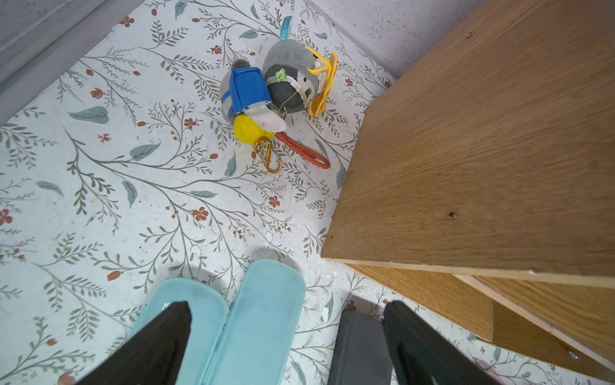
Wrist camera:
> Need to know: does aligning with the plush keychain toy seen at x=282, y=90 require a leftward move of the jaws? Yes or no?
yes
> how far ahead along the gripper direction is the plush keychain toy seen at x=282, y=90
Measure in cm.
22.1
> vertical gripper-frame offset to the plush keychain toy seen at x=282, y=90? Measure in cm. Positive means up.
+7.1
